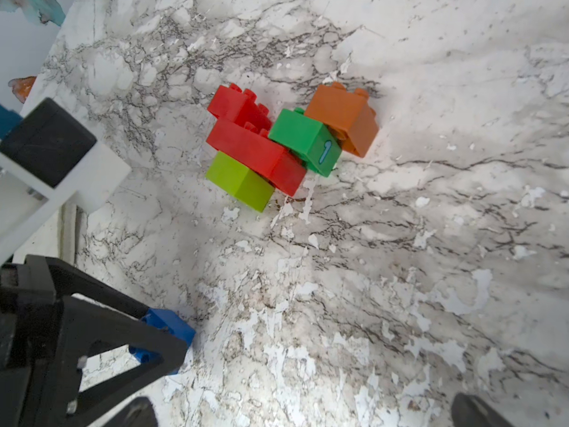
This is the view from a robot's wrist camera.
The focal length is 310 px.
Turn the photo upside down with a half-turn. Is the lime green brick at (230, 175) then to the right or left of the orange brick at (342, 109)? right
If the arm picks up objects in order from the left of the image to the right, which does it grab first, the lime green brick at (230, 175) or the orange brick at (342, 109)? the lime green brick
